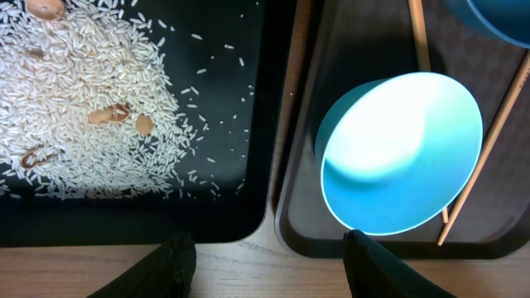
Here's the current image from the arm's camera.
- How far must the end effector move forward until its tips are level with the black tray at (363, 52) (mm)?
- Around 139 millimetres
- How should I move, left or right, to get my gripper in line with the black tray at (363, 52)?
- Right
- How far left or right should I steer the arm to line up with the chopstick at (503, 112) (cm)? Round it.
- Right 21 centimetres
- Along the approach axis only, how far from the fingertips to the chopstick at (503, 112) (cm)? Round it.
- Around 16 centimetres
